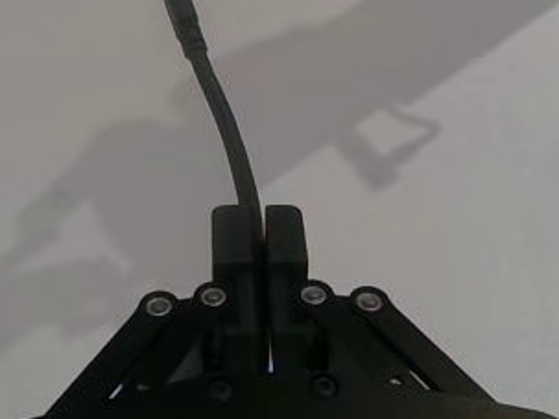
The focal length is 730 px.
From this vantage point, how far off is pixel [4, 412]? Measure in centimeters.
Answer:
About 31.0 cm.
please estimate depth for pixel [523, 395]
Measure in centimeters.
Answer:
About 26.5 cm.
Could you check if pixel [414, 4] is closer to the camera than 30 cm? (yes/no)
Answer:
No.
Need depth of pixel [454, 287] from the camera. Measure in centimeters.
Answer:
About 29.7 cm.
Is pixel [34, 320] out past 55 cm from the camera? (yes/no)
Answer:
No.
